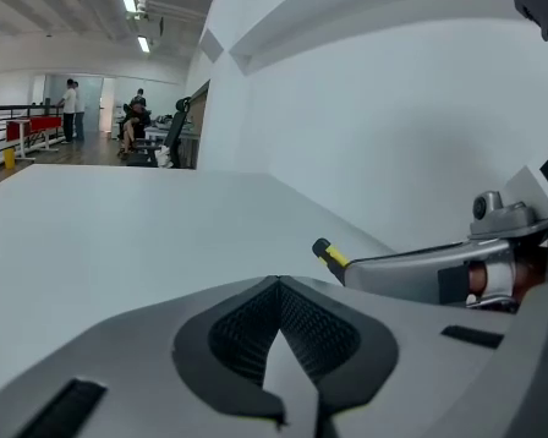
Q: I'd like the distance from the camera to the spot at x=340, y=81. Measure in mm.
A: Around 433mm.
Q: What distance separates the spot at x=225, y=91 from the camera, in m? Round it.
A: I'd say 1.08m.
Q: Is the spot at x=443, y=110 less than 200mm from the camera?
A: Nope
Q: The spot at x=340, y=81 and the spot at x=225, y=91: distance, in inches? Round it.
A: I get 38in.
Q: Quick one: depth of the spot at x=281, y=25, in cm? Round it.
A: It's about 48cm away.
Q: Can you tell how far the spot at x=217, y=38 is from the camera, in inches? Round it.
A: 35in.
